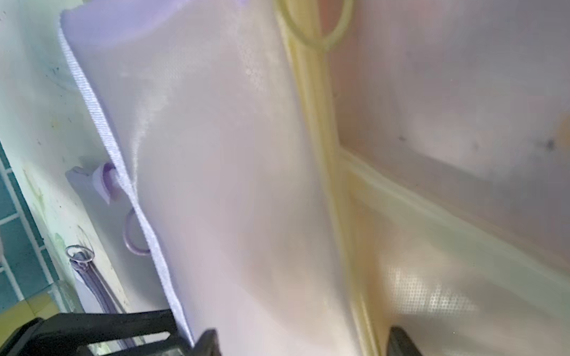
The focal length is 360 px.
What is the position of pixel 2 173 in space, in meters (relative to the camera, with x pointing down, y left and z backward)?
(-0.009, 0.405, -0.525)

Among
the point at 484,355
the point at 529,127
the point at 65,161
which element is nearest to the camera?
the point at 529,127

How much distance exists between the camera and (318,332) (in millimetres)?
120

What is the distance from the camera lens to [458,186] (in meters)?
0.073

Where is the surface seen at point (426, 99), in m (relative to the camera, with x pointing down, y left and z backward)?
(-0.015, -0.028, -0.069)

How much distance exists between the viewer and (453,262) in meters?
0.081

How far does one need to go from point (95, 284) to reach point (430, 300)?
1.146ft

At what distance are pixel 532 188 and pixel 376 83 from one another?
0.110 feet

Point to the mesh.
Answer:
(219, 138)

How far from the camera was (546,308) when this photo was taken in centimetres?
7.2

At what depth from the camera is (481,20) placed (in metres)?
0.057

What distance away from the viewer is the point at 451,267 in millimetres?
82

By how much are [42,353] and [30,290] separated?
48.2cm

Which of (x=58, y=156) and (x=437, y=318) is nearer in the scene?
(x=437, y=318)

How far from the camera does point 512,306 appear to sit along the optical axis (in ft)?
0.251

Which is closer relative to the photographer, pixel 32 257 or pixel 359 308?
pixel 359 308

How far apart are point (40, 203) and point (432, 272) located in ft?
1.562

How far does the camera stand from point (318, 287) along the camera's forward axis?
0.362ft
